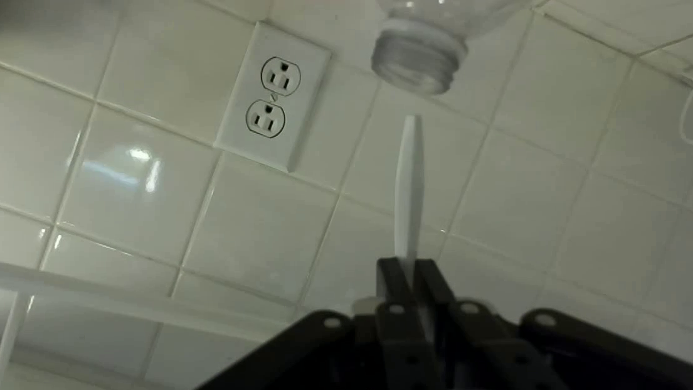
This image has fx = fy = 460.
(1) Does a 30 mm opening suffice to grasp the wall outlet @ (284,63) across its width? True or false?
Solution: False.
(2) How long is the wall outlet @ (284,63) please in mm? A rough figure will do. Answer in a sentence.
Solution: At full length, the wall outlet @ (284,63) measures close to 111 mm.
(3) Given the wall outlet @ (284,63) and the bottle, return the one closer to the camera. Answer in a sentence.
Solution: Depth-wise, of the wall outlet @ (284,63) and the bottle, the nearer is the bottle.
